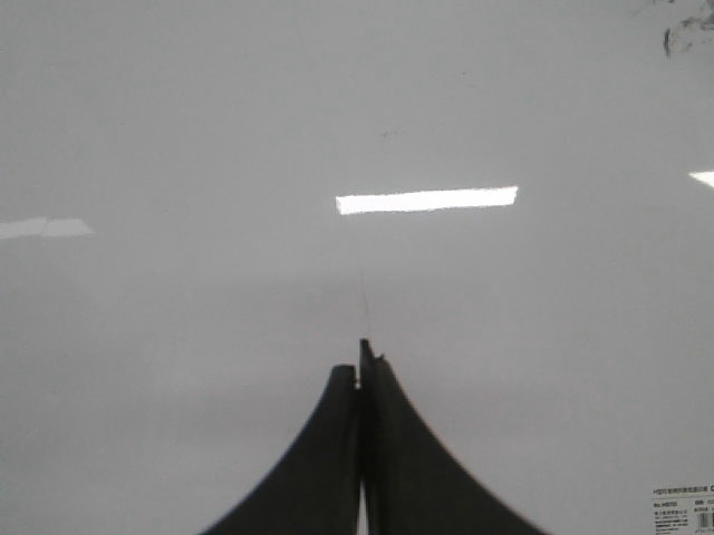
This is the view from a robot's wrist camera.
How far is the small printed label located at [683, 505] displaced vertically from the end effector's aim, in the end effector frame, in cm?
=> 17.3 down
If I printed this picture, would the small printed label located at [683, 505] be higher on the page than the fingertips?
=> no
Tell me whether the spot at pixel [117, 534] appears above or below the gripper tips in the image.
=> below
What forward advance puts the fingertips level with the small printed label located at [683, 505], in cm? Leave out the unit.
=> 14.8
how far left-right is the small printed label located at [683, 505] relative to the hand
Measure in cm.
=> 18.4 right
